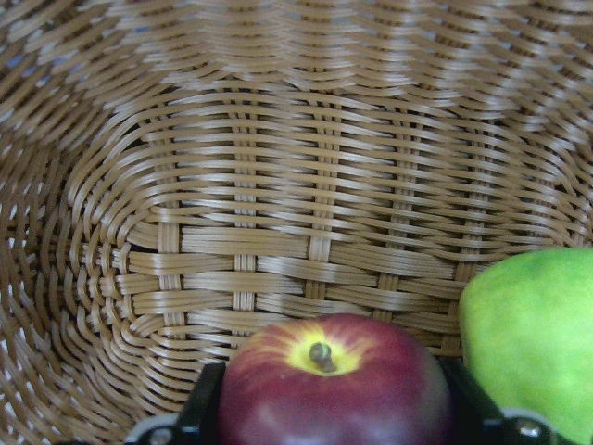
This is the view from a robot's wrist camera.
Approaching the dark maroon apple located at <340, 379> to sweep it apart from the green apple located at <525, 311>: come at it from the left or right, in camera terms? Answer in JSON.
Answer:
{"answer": "right"}
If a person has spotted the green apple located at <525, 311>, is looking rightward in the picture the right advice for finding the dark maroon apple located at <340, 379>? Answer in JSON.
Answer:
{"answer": "no"}
